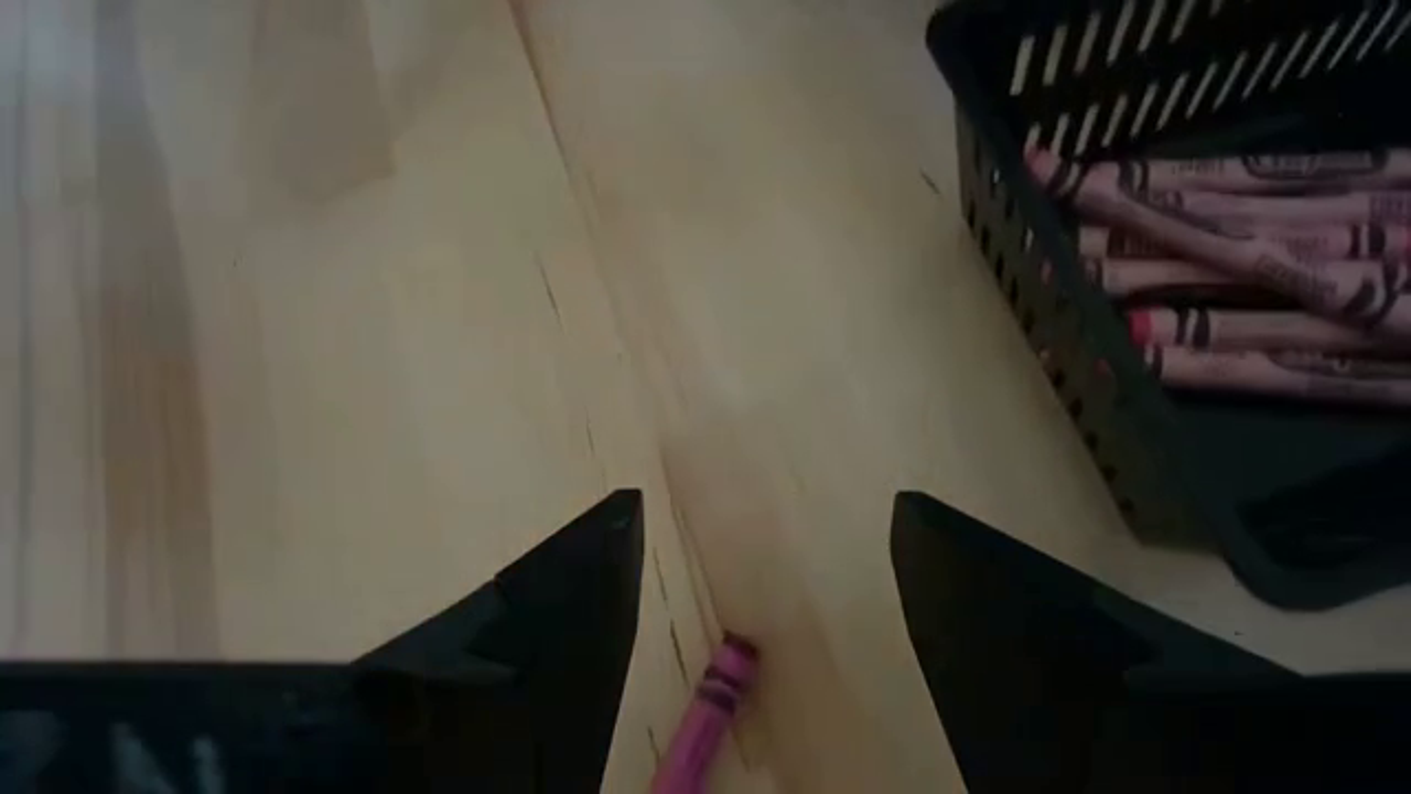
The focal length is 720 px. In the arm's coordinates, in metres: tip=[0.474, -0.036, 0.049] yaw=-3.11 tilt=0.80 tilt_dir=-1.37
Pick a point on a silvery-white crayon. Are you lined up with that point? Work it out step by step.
Silvery-white crayon: pixel (1306, 376)
Going straight down, the gripper lands at: (796, 585)
Error right in the picture ≈ 0.104 m
Error up in the picture ≈ 0.037 m
Picture right, in the arm's axes = (cos(yaw), sin(yaw)) = (cos(-3.11), sin(-3.11)) = (-1.000, -0.032)
Picture up, in the arm's axes = (-sin(yaw), cos(yaw)) = (0.032, -1.000)
Move = error right × picture right + error up × picture up = 0.104 × (-1.000, -0.032) + 0.037 × (0.032, -1.000) = (-0.103, -0.040) m
Target = tip + move = (0.474, -0.036) + (-0.103, -0.040) = (0.371, -0.076) m
Length of the move = √((-0.103)² + (-0.040)²) = 0.110 m
Lined up (within 0.02 m)? 0.110 ≥ 0.02, so no
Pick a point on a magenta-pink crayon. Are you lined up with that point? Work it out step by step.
Magenta-pink crayon: pixel (733, 671)
Going straight down, the gripper lands at: (796, 585)
Error right in the picture ≈ -0.014 m
Error up in the picture ≈ -0.017 m
Picture right, in the arm's axes = (cos(yaw), sin(yaw)) = (cos(-3.11), sin(-3.11)) = (-1.000, -0.032)
Picture up, in the arm's axes = (-sin(yaw), cos(yaw)) = (0.032, -1.000)
Move = error right × picture right + error up × picture up = -0.014 × (-1.000, -0.032) + (-0.017) × (0.032, -1.000) = (0.013, 0.017) m
Target = tip + move = (0.474, -0.036) + (0.013, 0.017) = (0.487, -0.019) m
Length of the move = √(0.013² + 0.017²) = 0.021 m
Lined up (within 0.02 m)? 0.021 ≥ 0.02, so no
